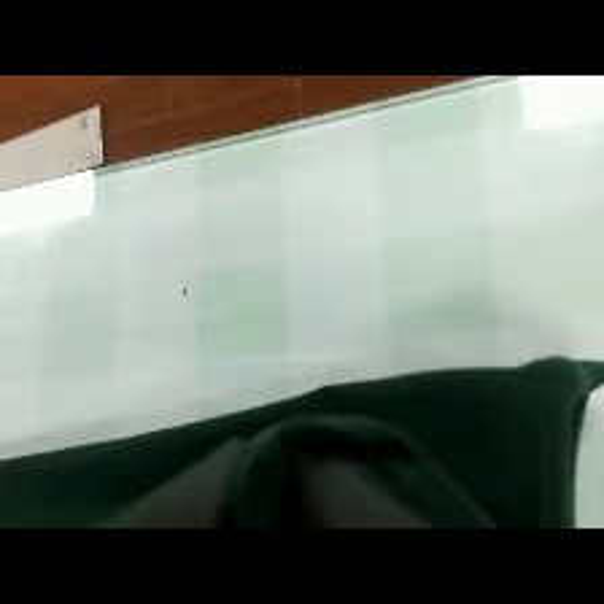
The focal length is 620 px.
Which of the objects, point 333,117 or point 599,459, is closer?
point 599,459

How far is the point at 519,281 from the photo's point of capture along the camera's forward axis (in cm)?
23.0

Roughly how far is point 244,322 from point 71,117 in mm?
155

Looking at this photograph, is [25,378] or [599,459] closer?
[599,459]

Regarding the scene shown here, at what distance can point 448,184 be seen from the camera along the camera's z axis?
0.248 metres

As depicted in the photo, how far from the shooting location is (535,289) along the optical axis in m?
0.227

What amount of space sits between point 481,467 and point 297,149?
0.512ft

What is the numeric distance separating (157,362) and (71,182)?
0.112 meters

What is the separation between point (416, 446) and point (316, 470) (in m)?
0.068

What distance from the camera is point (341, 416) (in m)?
0.233

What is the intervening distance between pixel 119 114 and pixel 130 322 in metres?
0.111

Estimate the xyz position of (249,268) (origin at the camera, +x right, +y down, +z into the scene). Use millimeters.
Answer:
(-6, -29, 269)

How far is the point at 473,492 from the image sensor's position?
0.211 metres

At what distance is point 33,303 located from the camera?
11.94 inches

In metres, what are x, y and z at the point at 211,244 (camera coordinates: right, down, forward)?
(-0.023, -0.041, 0.279)

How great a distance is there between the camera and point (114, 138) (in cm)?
31.1

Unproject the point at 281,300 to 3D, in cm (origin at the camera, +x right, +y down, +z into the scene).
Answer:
(0.8, -1.5, 25.9)

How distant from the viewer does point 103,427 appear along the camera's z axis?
0.272 metres

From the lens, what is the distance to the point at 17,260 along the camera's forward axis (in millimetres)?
314

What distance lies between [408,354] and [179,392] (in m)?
0.097
